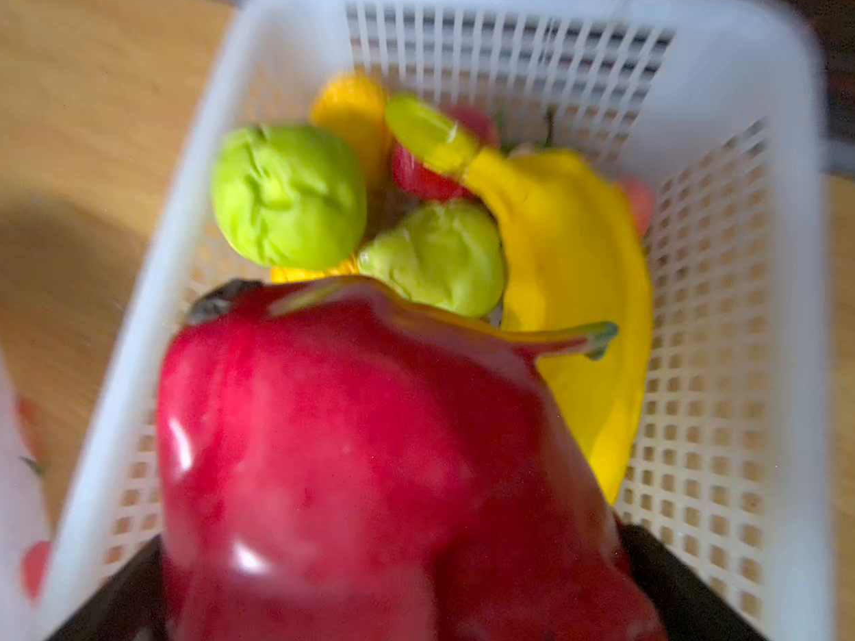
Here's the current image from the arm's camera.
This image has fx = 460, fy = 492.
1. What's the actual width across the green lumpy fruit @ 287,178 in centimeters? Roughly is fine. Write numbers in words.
seven centimetres
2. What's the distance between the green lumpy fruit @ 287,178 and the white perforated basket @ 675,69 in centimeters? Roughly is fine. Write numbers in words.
eighteen centimetres
